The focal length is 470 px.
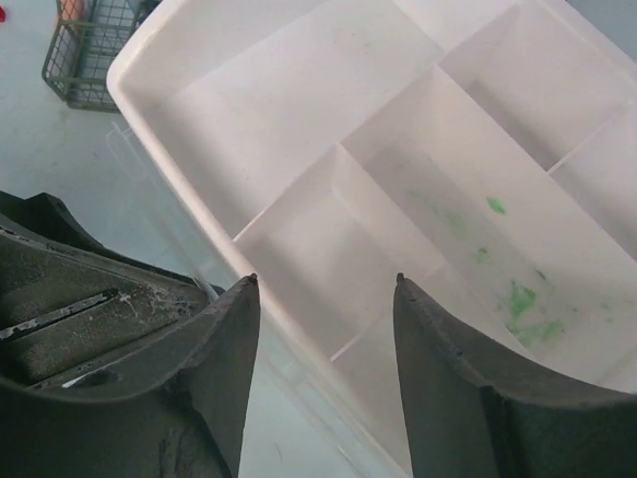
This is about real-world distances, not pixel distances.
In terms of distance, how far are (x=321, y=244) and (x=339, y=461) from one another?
0.850ft

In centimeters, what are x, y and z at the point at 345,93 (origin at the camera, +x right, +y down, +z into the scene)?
(1.3, -6.6, 21.4)

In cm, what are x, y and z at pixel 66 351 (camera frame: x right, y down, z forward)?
(-9.0, 4.0, 17.1)

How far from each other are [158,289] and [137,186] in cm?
29.1

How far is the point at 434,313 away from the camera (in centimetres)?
10.9

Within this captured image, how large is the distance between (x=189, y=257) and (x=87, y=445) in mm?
385

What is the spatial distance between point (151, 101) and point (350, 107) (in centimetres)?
9.2

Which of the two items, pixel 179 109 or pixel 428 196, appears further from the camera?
pixel 179 109

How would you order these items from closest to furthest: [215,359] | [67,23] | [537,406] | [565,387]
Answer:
[537,406]
[565,387]
[215,359]
[67,23]

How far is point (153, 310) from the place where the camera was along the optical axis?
17.7cm

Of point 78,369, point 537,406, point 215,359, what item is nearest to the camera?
point 537,406

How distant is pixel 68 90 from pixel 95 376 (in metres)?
0.467

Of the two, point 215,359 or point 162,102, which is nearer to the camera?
point 215,359

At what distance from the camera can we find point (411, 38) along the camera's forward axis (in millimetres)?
213

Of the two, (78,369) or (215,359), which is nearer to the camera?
(215,359)

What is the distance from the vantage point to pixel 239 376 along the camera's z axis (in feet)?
0.368

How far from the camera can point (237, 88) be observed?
219 mm

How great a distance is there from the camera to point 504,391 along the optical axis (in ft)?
0.214

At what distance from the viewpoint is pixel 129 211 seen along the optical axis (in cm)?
43.3

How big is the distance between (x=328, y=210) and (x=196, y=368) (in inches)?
4.67

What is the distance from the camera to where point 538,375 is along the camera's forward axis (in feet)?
0.247

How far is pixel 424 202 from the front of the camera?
0.191 metres

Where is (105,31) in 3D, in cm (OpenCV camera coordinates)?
(-21.9, -21.4, 48.4)
